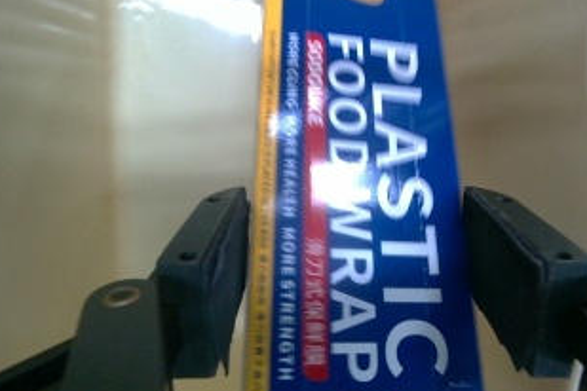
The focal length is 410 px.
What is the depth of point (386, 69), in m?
0.111
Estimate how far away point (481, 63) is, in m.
0.239
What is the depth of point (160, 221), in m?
0.227
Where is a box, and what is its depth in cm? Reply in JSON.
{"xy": [361, 348], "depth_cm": 8.4}
